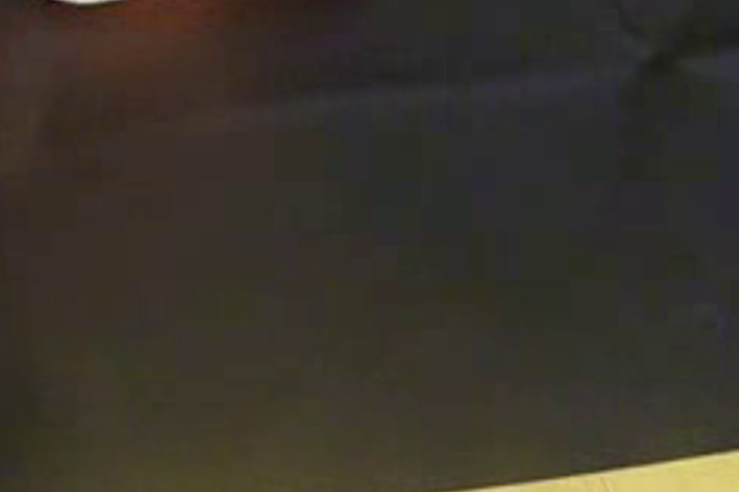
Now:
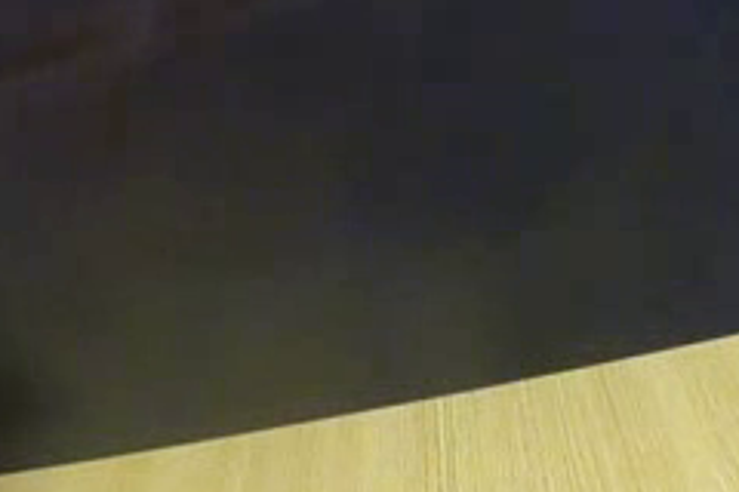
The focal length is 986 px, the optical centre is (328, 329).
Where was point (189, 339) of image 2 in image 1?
[47, 435]
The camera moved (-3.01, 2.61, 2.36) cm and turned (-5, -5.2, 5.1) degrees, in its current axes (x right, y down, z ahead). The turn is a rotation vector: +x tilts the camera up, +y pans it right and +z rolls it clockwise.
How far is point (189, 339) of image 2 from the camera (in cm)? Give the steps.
Match in image 1: (47, 435)
Lens distortion: too large to triangulate
Depth by eye ≈ 54.3 cm
